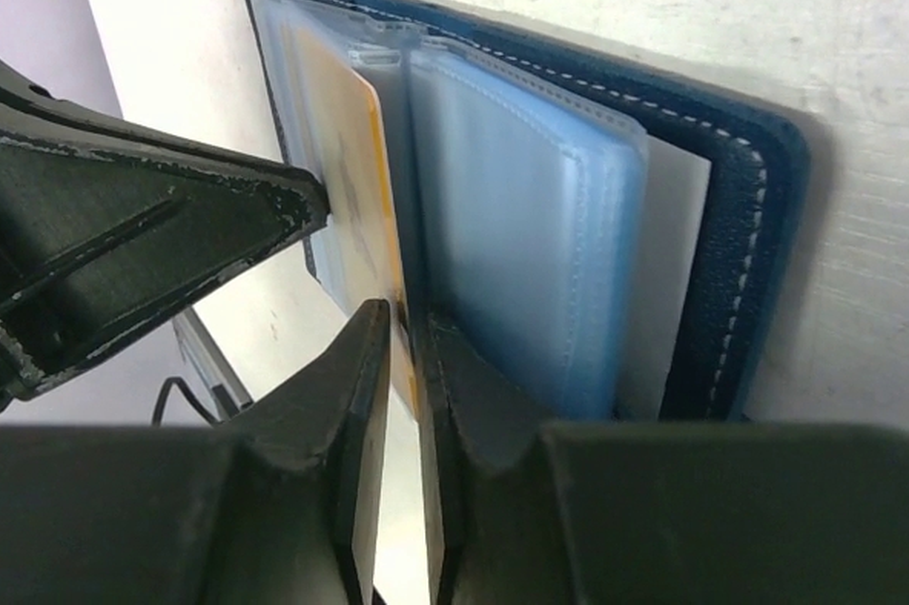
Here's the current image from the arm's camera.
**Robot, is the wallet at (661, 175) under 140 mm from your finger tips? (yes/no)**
Yes.

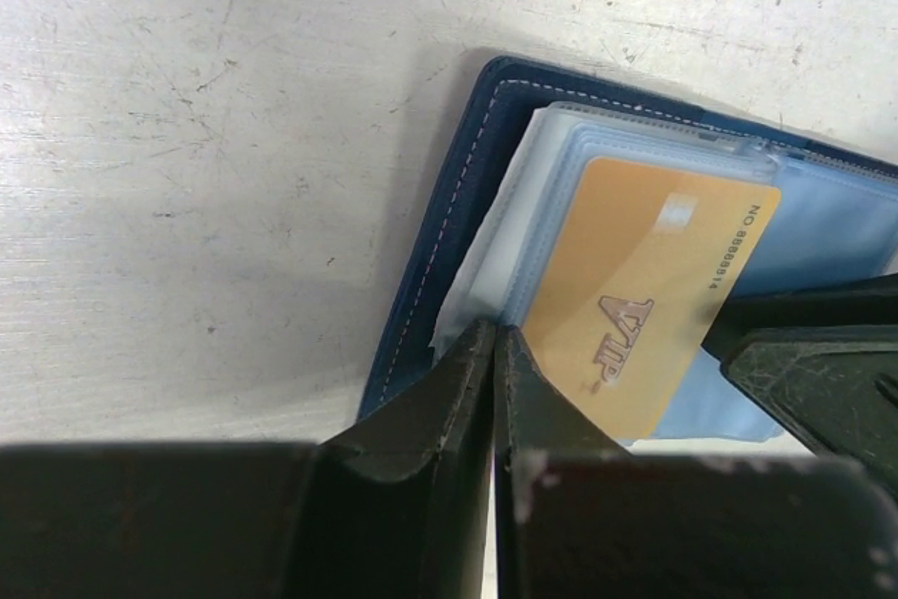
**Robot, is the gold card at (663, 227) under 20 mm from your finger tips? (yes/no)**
No.

